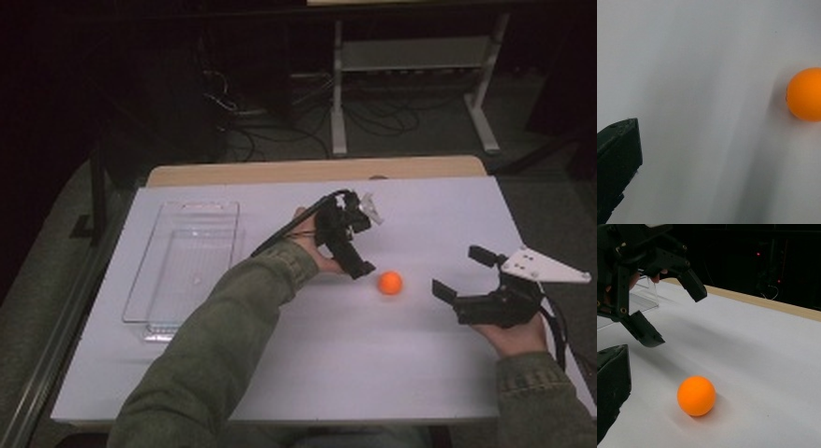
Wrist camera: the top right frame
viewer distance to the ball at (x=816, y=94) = 0.13 m.
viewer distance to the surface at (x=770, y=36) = 0.19 m.
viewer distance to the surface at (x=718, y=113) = 0.18 m.
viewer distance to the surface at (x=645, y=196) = 0.18 m.
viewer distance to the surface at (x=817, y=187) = 0.15 m.
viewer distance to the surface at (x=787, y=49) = 0.18 m.
